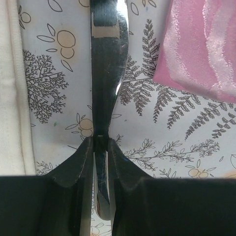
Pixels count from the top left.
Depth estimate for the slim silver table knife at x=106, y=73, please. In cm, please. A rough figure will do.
12 cm
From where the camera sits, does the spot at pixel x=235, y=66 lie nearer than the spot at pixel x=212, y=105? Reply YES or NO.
YES
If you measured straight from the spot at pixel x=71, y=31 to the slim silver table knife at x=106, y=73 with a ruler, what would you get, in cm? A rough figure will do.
3 cm
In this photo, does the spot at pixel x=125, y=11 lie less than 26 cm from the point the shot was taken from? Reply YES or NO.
YES
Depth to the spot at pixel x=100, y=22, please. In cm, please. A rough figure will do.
11 cm
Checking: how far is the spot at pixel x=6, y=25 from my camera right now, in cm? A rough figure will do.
10 cm
